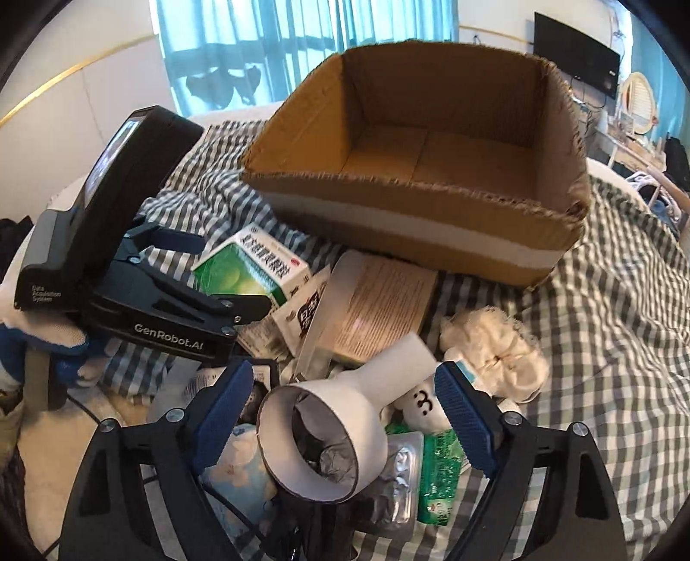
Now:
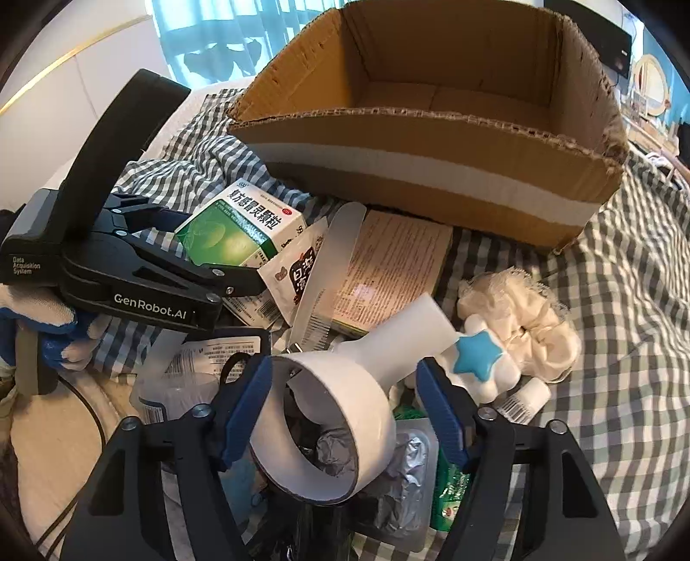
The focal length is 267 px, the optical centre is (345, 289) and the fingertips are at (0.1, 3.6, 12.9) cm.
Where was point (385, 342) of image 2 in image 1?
[378, 372]
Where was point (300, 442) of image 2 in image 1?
[306, 455]
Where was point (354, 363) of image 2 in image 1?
[352, 389]
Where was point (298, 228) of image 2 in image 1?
[305, 277]
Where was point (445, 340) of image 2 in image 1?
[428, 369]
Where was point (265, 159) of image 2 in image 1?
[272, 205]
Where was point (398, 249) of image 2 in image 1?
[390, 291]
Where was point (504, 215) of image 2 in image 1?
[482, 261]
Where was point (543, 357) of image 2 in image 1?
[513, 381]
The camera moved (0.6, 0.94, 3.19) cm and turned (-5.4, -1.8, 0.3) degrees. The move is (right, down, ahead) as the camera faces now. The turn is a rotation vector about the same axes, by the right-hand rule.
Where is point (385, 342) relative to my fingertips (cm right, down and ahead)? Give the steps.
Match in image 1: (378, 372)
Lens distortion: small
Without the rotation = (378, 372) rotated by (5.4, 1.8, -0.3) degrees = (386, 345)
Disparity in y = 345 − 342 = 3 px, too small to triangulate
Estimated depth ≈ 13.6 cm
Right of the camera = (x − centre x) × depth ÷ focal length = (385 − 345) × 13.6 ÷ 267 = 2.0 cm
Down from the camera = (y − centre y) × depth ÷ focal length = (342 − 289) × 13.6 ÷ 267 = 2.7 cm
Offset = (right, down, depth) − fingertips = (2.0, 2.7, 13.6) − (0.1, 3.6, 12.9) = (1.9, -0.9, 0.7) cm
Between the fingers? maybe
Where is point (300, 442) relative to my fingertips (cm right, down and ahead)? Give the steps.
Match in image 1: (306, 455)
Lens distortion: too large to triangulate
Estimated depth ≈ 14.0 cm
Right of the camera ≈ -2.7 cm
Down from the camera ≈ 9.2 cm
Offset = (right, down, depth) − fingertips = (-2.7, 9.2, 14.0) − (0.1, 3.6, 12.9) = (-2.8, 5.6, 1.1) cm
Between the fingers? no
